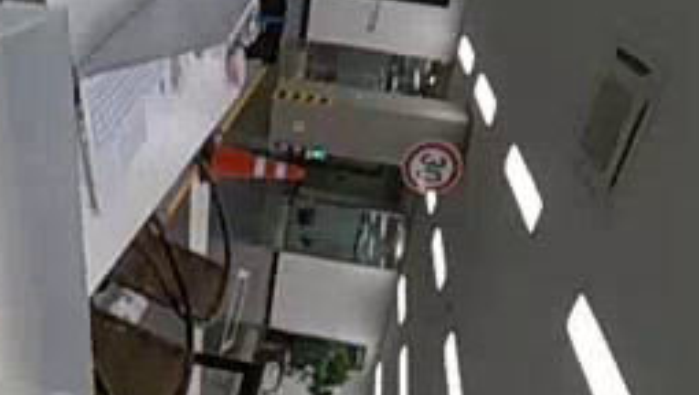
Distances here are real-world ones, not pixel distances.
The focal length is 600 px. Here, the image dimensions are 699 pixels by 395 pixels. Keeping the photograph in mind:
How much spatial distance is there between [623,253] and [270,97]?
5602 millimetres

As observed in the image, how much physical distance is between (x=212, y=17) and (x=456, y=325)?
6.68m

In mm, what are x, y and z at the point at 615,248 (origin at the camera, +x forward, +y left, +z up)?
(3735, -1566, -305)

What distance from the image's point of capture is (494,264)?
6.01m

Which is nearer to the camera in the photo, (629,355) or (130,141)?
(130,141)

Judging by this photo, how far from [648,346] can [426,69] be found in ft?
26.32

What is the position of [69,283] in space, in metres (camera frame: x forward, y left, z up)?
(0.440, 0.219, -0.068)

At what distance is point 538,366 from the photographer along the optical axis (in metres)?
4.53

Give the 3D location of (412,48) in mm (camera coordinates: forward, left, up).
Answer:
(10523, -1053, 2590)

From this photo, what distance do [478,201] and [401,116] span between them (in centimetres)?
176.4

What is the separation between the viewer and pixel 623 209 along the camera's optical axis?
372.1 cm

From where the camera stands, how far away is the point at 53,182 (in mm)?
394

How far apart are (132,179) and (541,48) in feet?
17.84

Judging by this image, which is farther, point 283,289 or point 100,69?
point 283,289

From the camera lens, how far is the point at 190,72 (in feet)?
4.21

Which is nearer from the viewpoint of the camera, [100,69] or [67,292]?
[67,292]

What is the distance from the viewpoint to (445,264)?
819.2 centimetres

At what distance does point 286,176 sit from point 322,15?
635.3cm

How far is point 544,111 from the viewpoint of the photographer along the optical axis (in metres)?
5.45

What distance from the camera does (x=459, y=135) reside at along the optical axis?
8242 millimetres

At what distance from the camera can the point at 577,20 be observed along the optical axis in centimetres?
500.9

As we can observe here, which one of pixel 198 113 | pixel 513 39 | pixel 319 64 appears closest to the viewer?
pixel 198 113

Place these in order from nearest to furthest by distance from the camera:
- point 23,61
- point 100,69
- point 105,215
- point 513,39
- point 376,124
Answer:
point 23,61, point 100,69, point 105,215, point 513,39, point 376,124
